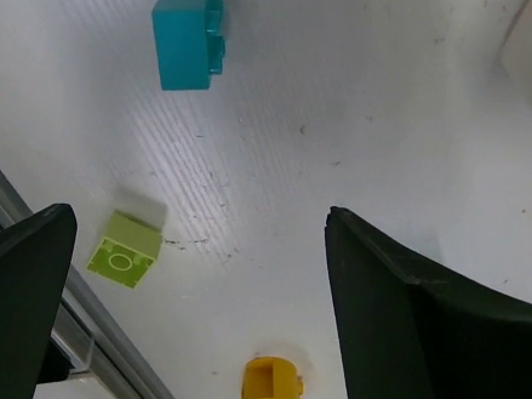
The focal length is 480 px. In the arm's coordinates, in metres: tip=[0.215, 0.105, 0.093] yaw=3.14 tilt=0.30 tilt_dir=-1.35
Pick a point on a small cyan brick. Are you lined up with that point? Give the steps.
Small cyan brick: at (187, 38)
Going straight down, the gripper lands at: (211, 96)
Gap right in the picture ≈ -0.006 m
Gap up in the picture ≈ 0.039 m
Picture right, in the arm's axes = (cos(yaw), sin(yaw)) = (cos(3.14), sin(3.14)) = (-1.000, 0.002)
Picture up, in the arm's axes = (-sin(yaw), cos(yaw)) = (-0.002, -1.000)
Move = gap right × picture right + gap up × picture up = -0.006 × (-1.000, 0.002) + 0.039 × (-0.002, -1.000) = (0.006, -0.039) m
Goal = tip + move = (0.215, 0.105) + (0.006, -0.039) = (0.221, 0.066) m
Length of the move = √(0.006² + (-0.039)²) = 0.039 m
Lined up (within 0.02 m)? 0.039 ≥ 0.02, so no
